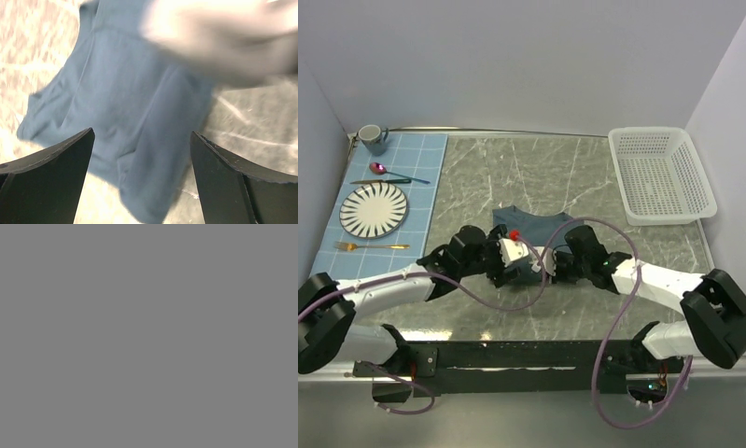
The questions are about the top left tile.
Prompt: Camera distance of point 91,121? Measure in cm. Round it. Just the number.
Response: 27

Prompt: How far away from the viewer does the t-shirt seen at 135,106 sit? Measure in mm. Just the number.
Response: 254

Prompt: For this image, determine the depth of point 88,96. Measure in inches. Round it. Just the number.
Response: 11

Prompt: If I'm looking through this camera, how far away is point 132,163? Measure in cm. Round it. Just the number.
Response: 24

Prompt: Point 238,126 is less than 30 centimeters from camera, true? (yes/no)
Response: Yes

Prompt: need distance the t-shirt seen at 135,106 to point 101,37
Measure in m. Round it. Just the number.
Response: 0.12

